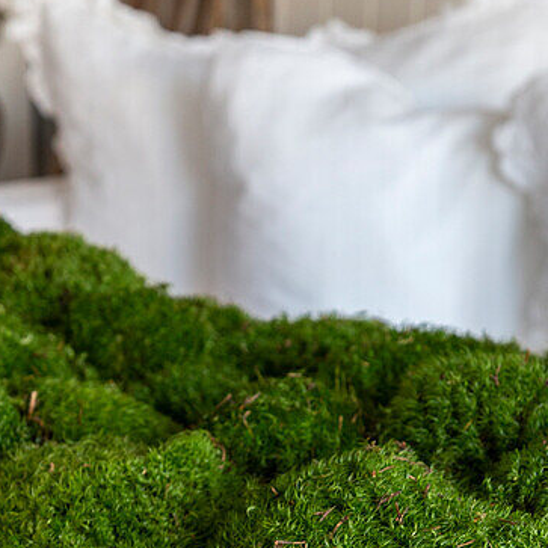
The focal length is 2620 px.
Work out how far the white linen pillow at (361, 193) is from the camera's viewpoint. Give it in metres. I'd say 3.3 m.
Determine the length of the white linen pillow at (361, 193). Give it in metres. Estimated 0.5 m.
